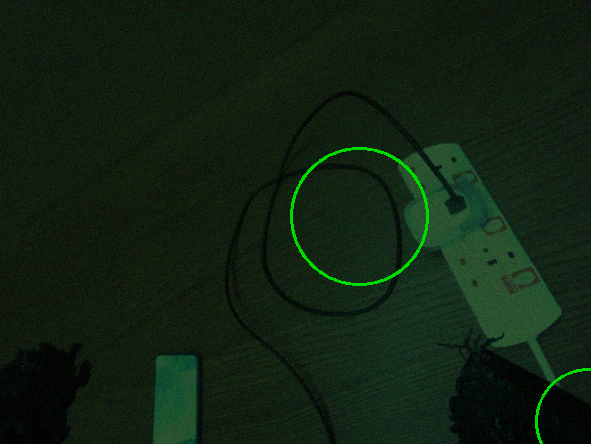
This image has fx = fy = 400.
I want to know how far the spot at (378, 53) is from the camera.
52.1 cm
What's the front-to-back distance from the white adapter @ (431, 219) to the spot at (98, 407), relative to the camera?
18.7 cm
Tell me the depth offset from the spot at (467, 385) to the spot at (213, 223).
47.0 cm
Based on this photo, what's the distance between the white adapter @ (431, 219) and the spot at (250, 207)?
24.9 cm
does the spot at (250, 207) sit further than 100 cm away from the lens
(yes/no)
no
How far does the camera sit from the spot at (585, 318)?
36.7 cm
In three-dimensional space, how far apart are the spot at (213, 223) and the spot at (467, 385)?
49.7 cm
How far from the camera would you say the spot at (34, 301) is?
69.8 cm
